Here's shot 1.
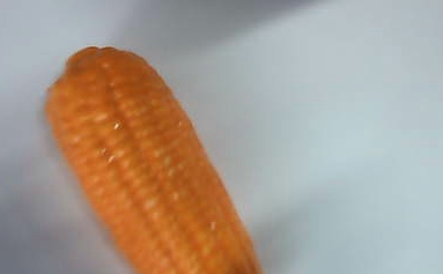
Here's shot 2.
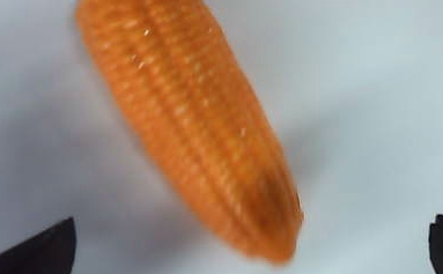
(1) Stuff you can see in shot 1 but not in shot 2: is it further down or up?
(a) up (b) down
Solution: (a)
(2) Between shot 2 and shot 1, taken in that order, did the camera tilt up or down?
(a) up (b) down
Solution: (a)
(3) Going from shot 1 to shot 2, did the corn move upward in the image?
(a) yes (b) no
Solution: (a)
